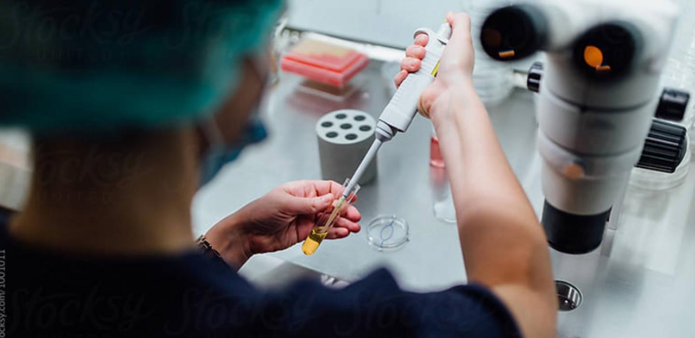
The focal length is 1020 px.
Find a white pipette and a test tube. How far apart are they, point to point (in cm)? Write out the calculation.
White pipette: pixel (405, 99), depth ~ 107.4 cm
Test tube: pixel (328, 219), depth ~ 115.3 cm
Gap across the image ~ 15.4 cm
Depth gap = 115.3 - 107.4 = 7.9 cm
Distance = sqrt(gap across the image**2 + depth gap**2) = sqrt(15.4**2 + 7.9**2) = 17.3 cm
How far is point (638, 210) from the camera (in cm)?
124.8
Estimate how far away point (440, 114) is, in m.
1.016
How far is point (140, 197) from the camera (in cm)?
71.7
